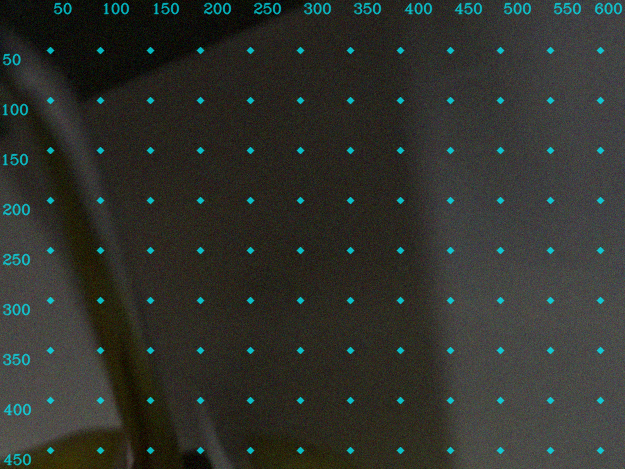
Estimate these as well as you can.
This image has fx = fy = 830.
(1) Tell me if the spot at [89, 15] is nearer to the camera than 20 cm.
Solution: Yes.
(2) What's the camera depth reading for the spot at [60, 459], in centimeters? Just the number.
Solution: 8.2
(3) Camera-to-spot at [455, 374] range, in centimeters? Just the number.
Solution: 8.9
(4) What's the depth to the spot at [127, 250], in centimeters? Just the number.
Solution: 10.4
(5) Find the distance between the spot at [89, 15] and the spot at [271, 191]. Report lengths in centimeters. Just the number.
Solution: 2.9
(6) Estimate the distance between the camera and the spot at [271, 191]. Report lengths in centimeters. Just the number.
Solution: 9.5
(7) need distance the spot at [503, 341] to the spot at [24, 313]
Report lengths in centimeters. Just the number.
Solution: 6.4
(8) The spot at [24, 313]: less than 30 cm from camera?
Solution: Yes.
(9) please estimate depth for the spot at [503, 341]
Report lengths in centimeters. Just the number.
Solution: 8.7
